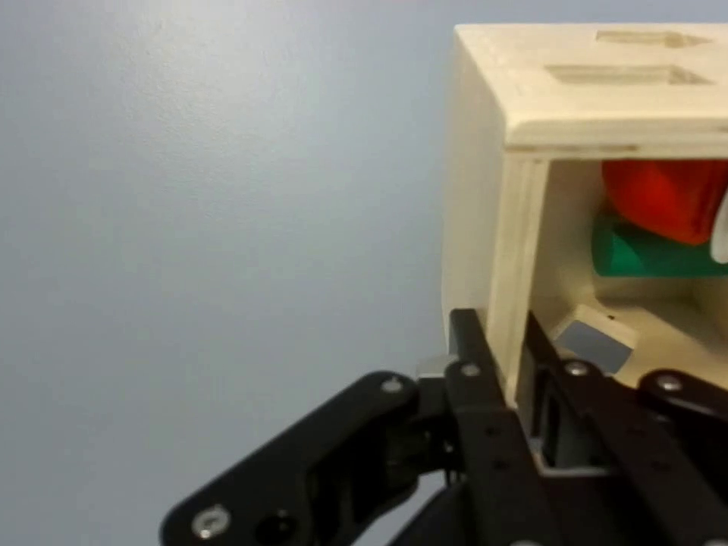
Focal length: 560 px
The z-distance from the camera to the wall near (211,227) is 42.8 cm.
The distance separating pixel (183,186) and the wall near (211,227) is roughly 3.5 cm.
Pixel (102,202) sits 41.7 cm from the camera.
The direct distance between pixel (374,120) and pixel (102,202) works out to 20.8 cm.
